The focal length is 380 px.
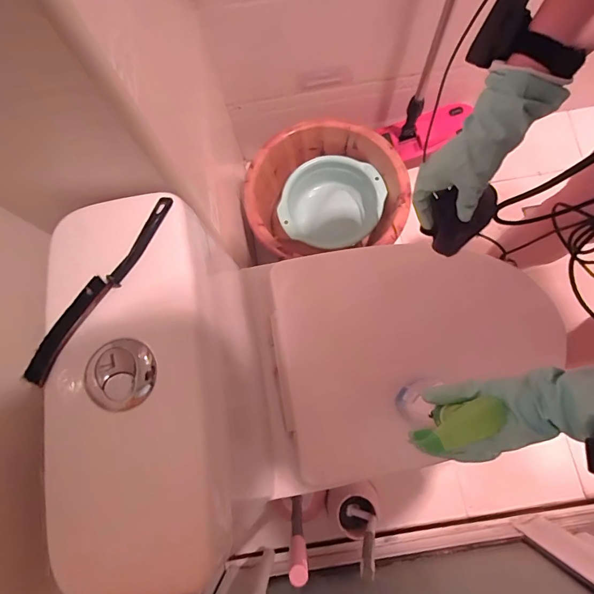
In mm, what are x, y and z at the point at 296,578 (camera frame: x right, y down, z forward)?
(0, 368, 502)

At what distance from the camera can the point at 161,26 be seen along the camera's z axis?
732 mm

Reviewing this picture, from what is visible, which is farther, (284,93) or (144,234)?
(284,93)

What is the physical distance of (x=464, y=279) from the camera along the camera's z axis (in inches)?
29.59

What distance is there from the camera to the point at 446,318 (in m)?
0.76

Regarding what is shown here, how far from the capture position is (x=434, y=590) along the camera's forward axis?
74.4cm

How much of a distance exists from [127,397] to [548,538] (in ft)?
3.32

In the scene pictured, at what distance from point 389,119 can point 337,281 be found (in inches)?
28.21

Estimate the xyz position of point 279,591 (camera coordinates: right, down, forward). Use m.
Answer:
(-0.038, 0.648, 0.843)

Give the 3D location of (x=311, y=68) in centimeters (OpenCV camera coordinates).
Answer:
(3.7, -56.9, 95.6)

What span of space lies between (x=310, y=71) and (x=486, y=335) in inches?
29.79

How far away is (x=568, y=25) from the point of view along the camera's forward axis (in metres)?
0.35

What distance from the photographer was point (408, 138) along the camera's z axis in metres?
1.15

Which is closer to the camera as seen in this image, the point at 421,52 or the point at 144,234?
the point at 144,234

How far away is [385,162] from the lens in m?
1.02

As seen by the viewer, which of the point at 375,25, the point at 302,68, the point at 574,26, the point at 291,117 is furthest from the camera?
the point at 291,117

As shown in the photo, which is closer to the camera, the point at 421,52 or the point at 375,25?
the point at 375,25

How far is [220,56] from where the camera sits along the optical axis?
34.31 inches

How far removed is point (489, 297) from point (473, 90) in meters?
0.66

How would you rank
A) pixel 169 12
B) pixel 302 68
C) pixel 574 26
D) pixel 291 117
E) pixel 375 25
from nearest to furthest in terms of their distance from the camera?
pixel 574 26
pixel 169 12
pixel 375 25
pixel 302 68
pixel 291 117

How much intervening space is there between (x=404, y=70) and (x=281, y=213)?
0.49 m

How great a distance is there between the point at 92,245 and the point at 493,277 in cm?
68.4

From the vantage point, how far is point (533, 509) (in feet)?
3.22
